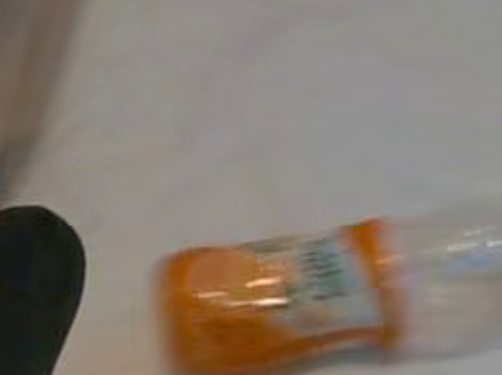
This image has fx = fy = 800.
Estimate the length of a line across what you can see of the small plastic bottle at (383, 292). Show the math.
True size ~ 6.3 cm
Edge pixels: (373, 218), (393, 358)
Apparent size = sqrt((393 - 373)**2 + (358 - 218)**2) = 141 px
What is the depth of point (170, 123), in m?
0.500
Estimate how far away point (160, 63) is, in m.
0.552
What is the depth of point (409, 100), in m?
0.478
